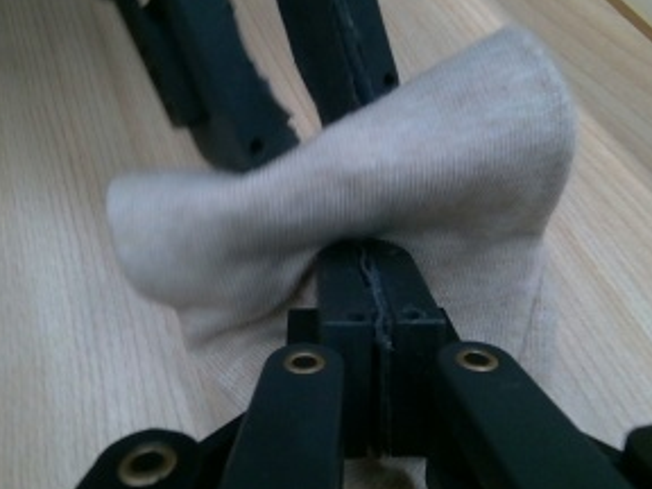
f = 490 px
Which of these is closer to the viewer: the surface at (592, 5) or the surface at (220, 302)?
the surface at (220, 302)

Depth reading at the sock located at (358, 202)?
About 7.4 cm from the camera.

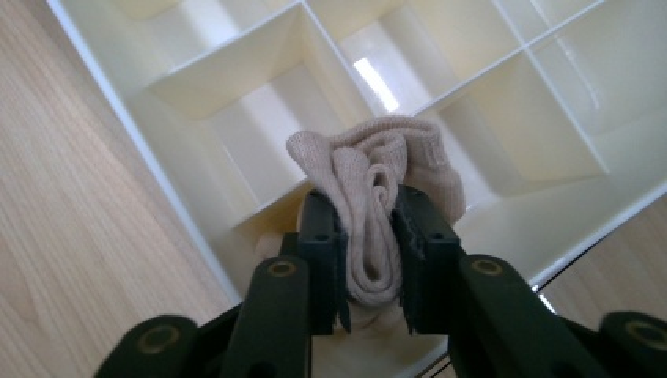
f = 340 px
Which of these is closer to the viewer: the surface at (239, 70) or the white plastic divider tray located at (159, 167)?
the white plastic divider tray located at (159, 167)

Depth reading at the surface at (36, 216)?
About 15.9 cm from the camera.

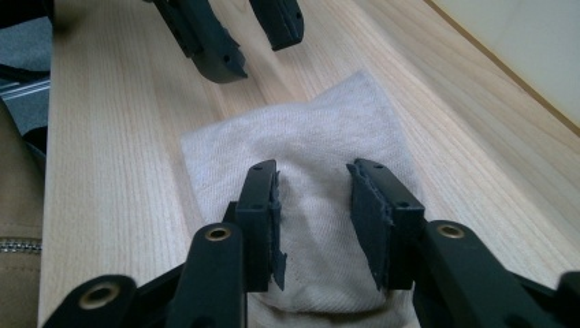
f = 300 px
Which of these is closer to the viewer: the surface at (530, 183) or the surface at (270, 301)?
the surface at (270, 301)

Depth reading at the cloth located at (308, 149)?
About 9.6 cm from the camera.

